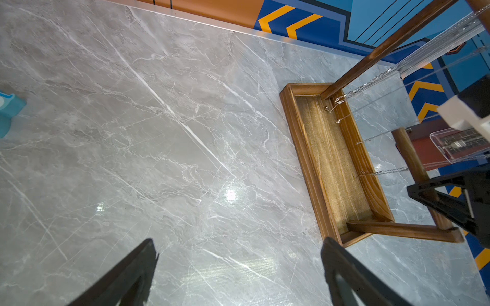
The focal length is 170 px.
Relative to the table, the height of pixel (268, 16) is 1.9 centimeters.
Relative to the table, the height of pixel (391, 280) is 0.0 centimeters.
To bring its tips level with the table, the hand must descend 18.5 centimeters.
